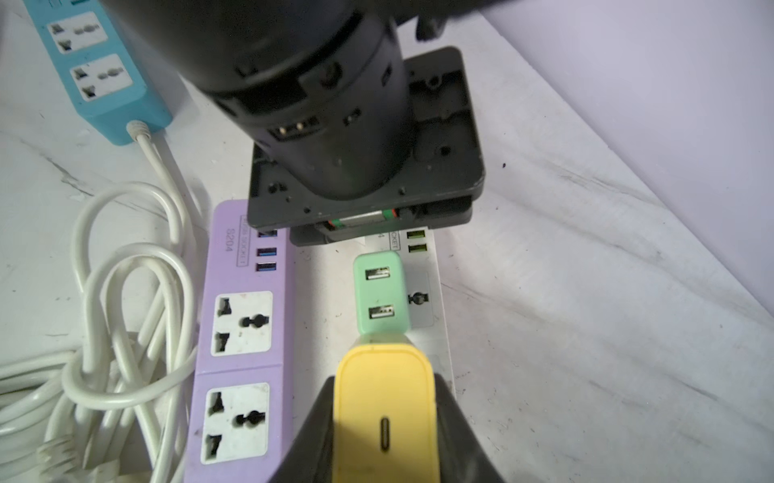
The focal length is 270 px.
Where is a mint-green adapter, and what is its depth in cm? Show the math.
Position in the image: (379, 293)
Endpoints: (355, 296), (407, 290)
Span in pixels = sqrt((407 - 355)^2 + (296 - 290)^2) = 52 px
Real span ≈ 2.6 cm
Depth = focal length * real span / span in pixels = 270 * 2.6 / 52 = 13.5 cm
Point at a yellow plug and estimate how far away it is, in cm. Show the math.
Position in the image: (383, 431)
Endpoints: (333, 412), (435, 412)
Span in pixels = 435 - 333 = 102 px
Real span ≈ 2.8 cm
Depth = focal length * real span / span in pixels = 270 * 2.8 / 102 = 7.4 cm
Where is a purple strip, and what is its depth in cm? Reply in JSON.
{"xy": [243, 326], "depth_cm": 16.5}
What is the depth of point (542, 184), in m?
0.265
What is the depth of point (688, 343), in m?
0.232
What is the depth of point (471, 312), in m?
0.217
